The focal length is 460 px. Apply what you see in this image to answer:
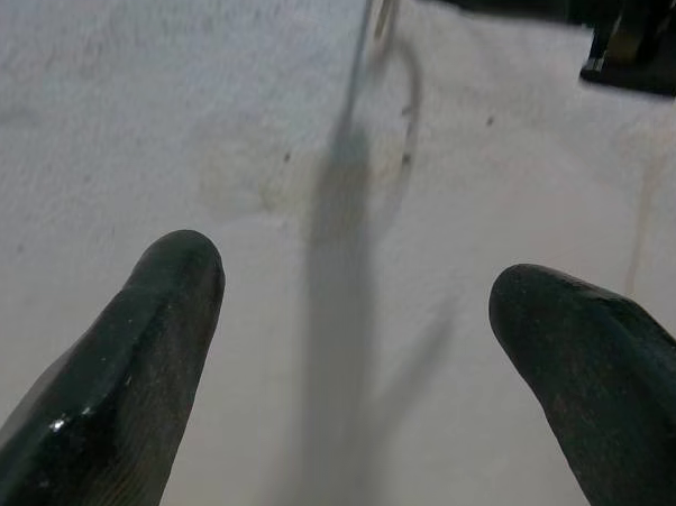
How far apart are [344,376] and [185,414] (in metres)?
0.25

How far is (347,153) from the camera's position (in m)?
0.24

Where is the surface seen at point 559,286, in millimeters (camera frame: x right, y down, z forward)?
(41, 6, 85)

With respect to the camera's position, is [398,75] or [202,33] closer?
[202,33]

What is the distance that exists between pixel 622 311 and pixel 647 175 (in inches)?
11.13

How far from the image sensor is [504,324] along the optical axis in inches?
4.00

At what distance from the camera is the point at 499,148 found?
0.865ft

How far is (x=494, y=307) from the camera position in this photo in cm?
10.6

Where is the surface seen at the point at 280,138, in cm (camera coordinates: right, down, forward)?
(-2.9, -5.7, 22.8)

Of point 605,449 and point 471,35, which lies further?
point 471,35

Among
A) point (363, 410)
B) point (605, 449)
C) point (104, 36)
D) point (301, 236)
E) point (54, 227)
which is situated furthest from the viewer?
point (363, 410)

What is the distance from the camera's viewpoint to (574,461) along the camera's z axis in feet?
0.25

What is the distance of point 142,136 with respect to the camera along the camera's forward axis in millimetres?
209

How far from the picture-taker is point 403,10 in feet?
0.70

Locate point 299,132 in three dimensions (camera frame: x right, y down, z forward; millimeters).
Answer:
(-20, -60, 229)

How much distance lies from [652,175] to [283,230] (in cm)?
24.6

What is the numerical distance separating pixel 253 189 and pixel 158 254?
0.504ft

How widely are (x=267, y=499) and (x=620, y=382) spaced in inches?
14.04

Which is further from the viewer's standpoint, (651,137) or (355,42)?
(651,137)

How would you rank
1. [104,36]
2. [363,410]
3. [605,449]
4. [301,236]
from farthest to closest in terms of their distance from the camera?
[363,410], [301,236], [104,36], [605,449]

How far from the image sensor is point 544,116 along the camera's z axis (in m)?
0.26

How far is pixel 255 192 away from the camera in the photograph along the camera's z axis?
0.24 metres
